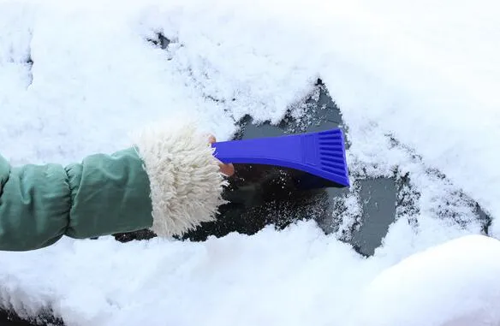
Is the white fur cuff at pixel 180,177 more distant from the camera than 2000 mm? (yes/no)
No
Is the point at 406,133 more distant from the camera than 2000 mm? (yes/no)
No
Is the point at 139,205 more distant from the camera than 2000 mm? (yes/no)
No
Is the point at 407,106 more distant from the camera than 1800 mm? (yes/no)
No
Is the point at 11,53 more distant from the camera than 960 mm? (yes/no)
Yes
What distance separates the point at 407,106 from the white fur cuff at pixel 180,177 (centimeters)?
~36.7 cm
